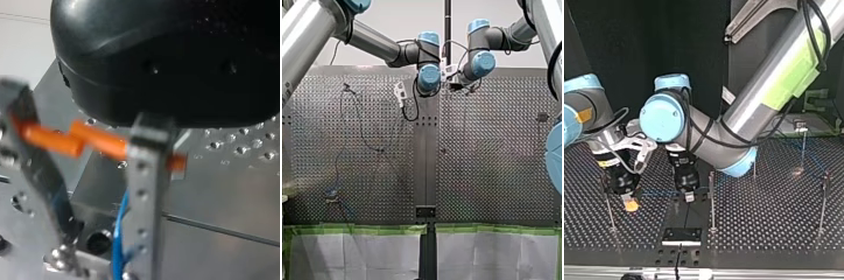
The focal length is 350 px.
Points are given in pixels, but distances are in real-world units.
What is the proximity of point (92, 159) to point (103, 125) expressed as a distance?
0.038 meters

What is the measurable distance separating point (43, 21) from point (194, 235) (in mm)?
1600

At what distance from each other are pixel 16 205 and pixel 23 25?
158.2 cm

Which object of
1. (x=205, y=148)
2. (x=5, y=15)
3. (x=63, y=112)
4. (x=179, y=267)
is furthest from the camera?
(x=5, y=15)

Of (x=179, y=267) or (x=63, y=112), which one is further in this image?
(x=63, y=112)

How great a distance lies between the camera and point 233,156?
26.4 centimetres

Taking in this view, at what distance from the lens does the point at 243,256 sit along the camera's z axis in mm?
214

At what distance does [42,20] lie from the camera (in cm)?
162.8

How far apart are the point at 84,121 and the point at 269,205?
0.505 ft

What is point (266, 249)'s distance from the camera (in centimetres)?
21.7

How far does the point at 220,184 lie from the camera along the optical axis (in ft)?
0.813

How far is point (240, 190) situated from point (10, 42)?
1.524 meters

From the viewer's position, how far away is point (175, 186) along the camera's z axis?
24.8cm

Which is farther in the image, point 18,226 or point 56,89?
point 56,89

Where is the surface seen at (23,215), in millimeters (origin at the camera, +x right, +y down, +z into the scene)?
(-76, 49, 233)

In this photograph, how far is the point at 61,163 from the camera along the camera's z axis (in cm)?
25.9

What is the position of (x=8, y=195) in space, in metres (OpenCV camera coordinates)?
(-0.090, 0.038, 0.243)

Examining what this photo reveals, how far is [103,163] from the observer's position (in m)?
0.255

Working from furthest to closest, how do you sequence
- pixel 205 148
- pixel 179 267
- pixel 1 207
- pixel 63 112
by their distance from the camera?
1. pixel 63 112
2. pixel 205 148
3. pixel 1 207
4. pixel 179 267

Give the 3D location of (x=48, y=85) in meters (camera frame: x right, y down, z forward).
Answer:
(-0.082, -0.048, 0.318)

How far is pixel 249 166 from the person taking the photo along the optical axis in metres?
0.258

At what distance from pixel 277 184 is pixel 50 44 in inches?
57.23

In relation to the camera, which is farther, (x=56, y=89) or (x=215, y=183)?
(x=56, y=89)
